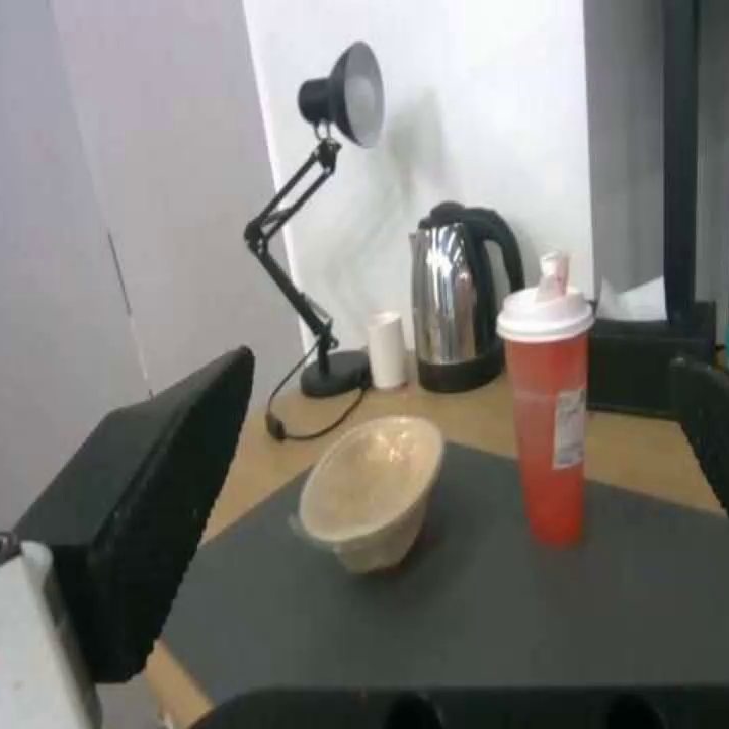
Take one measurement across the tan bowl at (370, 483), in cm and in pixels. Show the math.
True size ≈ 18.4 cm
Endpoints: (343, 565), (393, 415)
Size in pixels = √((393 − 343)² + (565 − 415)²) = 158 px
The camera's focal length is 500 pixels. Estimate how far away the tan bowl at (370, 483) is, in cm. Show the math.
Distance = focal length × true size ÷ size in pixels = 500 × 18.4 ÷ 158 = 58.2 cm
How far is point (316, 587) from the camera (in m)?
0.513
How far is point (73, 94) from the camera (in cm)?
105.7
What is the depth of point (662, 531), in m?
0.495
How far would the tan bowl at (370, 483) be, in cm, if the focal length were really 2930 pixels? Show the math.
Distance = focal length × true size ÷ size in pixels = 2930 × 18.4 ÷ 158 = 341.2 cm
